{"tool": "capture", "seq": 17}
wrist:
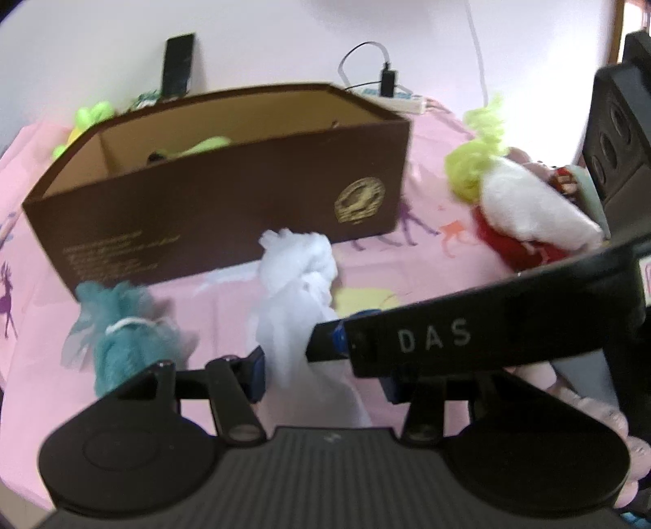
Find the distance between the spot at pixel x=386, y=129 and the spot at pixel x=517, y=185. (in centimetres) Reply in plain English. Straight-line distance, the spot at pixel x=386, y=129 to the spot at pixel x=517, y=185: 14.9 centimeters.
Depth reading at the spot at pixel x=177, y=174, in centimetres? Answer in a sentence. Measured from the camera, the spot at pixel x=177, y=174 is 16.2 centimeters away.
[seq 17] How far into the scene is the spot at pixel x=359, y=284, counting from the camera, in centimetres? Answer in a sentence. Looking through the camera, the spot at pixel x=359, y=284 is about 23.9 centimeters away.
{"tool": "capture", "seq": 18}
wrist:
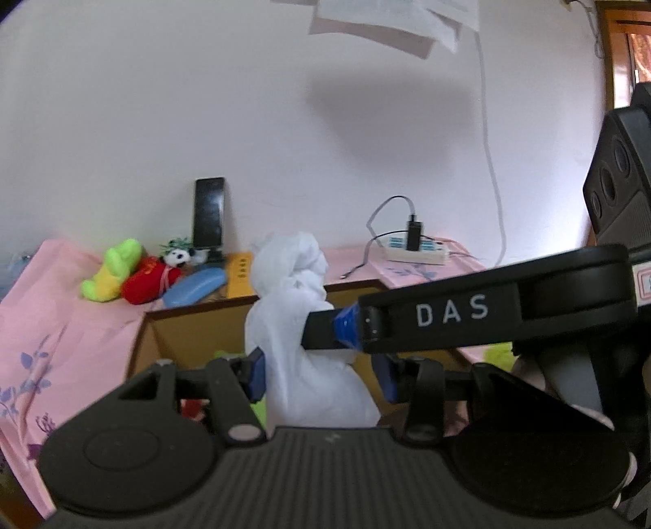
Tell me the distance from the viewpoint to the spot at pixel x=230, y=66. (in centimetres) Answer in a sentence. Relative to the camera, the spot at pixel x=230, y=66 sits at a depth of 53.7 centimeters.
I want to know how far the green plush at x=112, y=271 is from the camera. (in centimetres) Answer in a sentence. Relative to the camera, the green plush at x=112, y=271 sits at a depth of 49.0 centimeters.
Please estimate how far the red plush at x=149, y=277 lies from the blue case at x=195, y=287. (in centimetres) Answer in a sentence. The vector from the red plush at x=149, y=277 to the blue case at x=195, y=287 has a length of 12.5 centimeters.
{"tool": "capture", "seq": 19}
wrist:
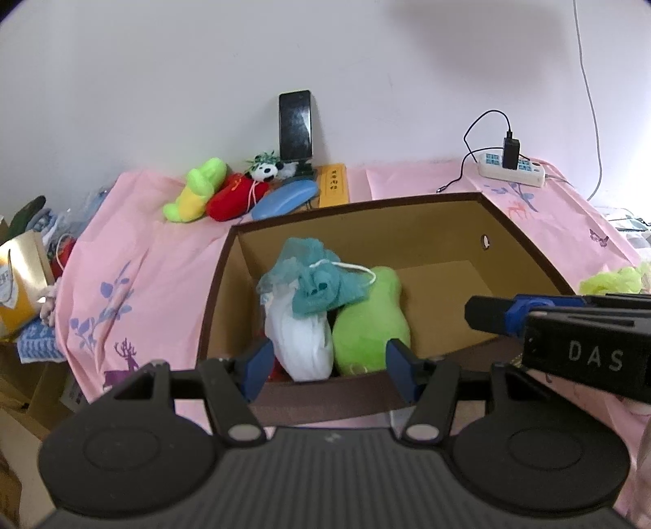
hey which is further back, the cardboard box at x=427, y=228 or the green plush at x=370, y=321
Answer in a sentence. Checking the cardboard box at x=427, y=228 against the green plush at x=370, y=321, the farther from the camera turns out to be the cardboard box.
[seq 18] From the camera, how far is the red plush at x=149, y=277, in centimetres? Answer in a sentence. The camera is separated from the red plush at x=149, y=277 by 53.6 centimeters.
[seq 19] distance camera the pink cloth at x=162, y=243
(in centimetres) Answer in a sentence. The camera sees the pink cloth at x=162, y=243 at a depth of 53.3 centimeters.
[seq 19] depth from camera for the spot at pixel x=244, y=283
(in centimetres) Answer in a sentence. Looking through the camera, the spot at pixel x=244, y=283 is about 35.0 centimeters away.
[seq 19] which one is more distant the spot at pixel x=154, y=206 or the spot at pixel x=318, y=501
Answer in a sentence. Between the spot at pixel x=318, y=501 and the spot at pixel x=154, y=206, the one that lies farther from the camera is the spot at pixel x=154, y=206.
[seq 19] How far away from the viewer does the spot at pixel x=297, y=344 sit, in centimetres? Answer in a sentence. The spot at pixel x=297, y=344 appears at a camera distance of 24.3 centimeters.
